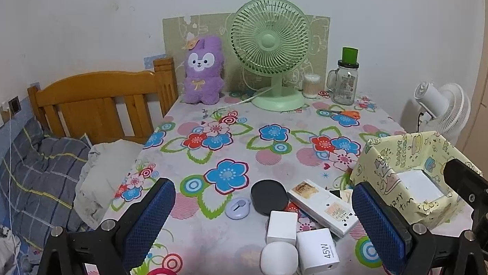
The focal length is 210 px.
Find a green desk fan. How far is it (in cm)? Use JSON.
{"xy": [270, 30], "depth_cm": 48.8}
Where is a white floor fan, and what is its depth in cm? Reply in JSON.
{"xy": [436, 118], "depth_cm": 68.0}
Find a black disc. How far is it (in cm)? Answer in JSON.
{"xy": [268, 195], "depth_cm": 32.1}
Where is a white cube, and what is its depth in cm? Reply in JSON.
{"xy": [281, 229], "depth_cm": 25.6}
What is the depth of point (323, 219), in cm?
25.9
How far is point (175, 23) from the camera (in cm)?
64.9
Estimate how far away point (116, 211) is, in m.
0.278
